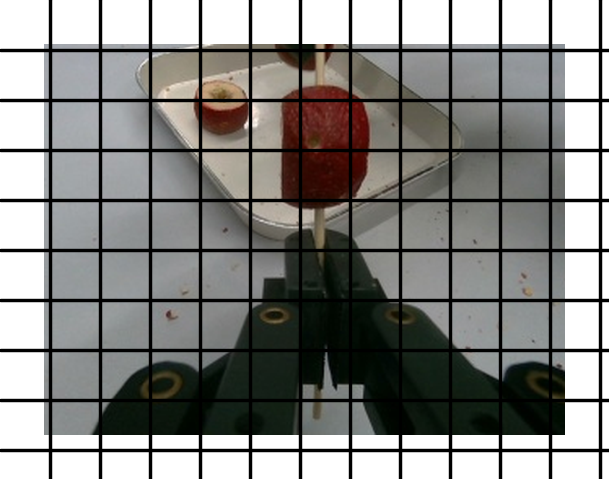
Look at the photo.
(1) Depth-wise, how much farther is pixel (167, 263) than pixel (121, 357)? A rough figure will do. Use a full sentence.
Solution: The depth of pixel (167, 263) exceeds that of pixel (121, 357) by 1 inch.
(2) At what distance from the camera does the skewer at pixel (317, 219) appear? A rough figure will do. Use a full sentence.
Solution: Looking through the camera, the skewer at pixel (317, 219) is about 4 inches away.
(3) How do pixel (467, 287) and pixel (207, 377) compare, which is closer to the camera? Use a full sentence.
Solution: Comparing pixel (467, 287) with pixel (207, 377), the nearer to the camera is pixel (207, 377).
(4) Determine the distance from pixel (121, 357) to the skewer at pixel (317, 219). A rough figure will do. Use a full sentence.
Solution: In the real scene, pixel (121, 357) and the skewer at pixel (317, 219) are separated by 3 inches, point to point.
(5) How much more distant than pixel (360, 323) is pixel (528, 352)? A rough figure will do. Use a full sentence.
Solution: The additional distance from the camera to pixel (528, 352), beyond pixel (360, 323), is 3 inches.
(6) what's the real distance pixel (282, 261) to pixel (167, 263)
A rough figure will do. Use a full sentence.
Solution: A string stretched from pixel (282, 261) to pixel (167, 263) would measure 2 inches.
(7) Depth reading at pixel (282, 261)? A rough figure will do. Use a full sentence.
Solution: In this image, the depth of pixel (282, 261) is roughly 6 inches.
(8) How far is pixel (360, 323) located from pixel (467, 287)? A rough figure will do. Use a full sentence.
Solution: From pixel (360, 323) to pixel (467, 287) it is 4 inches.
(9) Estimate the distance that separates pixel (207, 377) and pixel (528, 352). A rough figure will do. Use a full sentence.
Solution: Measured point to point, pixel (207, 377) and pixel (528, 352) are 6 inches apart.
